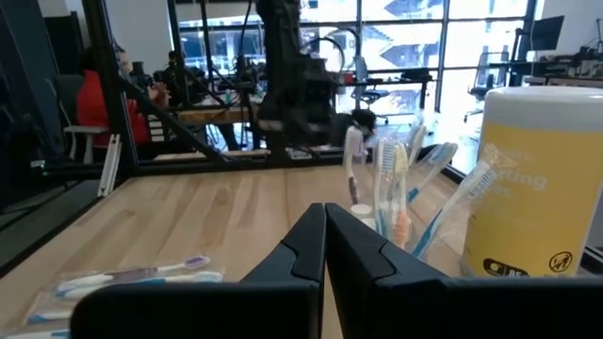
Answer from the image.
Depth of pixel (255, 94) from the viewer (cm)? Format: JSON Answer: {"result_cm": 179.4}
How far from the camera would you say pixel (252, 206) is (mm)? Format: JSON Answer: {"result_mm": 556}
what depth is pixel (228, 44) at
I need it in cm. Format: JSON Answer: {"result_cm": 381.5}
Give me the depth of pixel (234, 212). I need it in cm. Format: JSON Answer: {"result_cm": 53.8}
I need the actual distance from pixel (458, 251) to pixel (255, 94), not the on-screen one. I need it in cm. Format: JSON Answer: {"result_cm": 156.4}
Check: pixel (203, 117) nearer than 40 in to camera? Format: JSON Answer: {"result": false}
